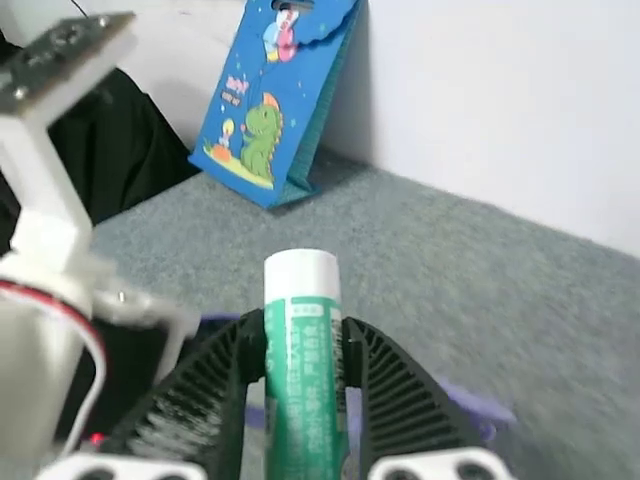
**camera to the surface at 449,84 distance pls
(in inches) No need to be exact. Say it as you would aloud.**
nineteen inches

**camera to the surface at 608,424 distance pls
(in inches) No need to be exact. Say it as you would aloud.**
twelve inches

**camera to the surface at 485,314 distance pls
(in inches) No need to be exact. Say it as you would aloud.**
fifteen inches

**camera to the surface at 457,313 distance pls
(in inches) No need to be exact. Say it as you would aloud.**
sixteen inches

